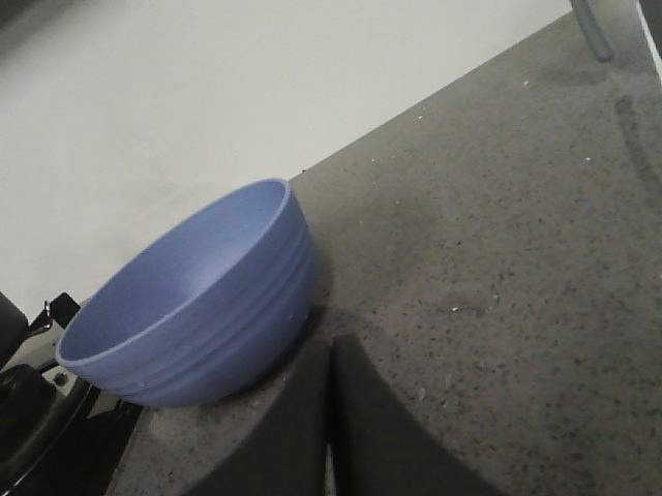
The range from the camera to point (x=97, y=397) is 0.37 meters.
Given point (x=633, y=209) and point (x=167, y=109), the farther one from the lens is point (x=167, y=109).
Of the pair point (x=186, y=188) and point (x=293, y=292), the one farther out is point (x=186, y=188).
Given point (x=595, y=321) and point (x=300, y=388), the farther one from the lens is point (x=595, y=321).
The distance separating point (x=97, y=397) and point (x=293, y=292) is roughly 0.21 meters.
